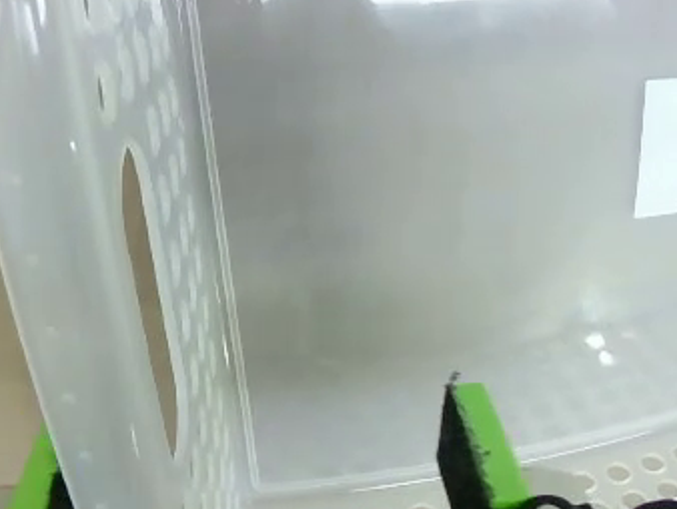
A string stretched from pixel (21, 441) to pixel (177, 13) would measure 0.123 m.
Seen from the camera, pixel (635, 23) lies at a depth of 0.153 m.
Between pixel (653, 199) and pixel (177, 13), the one closer to the camera is pixel (177, 13).
The segment joining pixel (321, 135) and pixel (289, 13) has a length of 0.027 m.
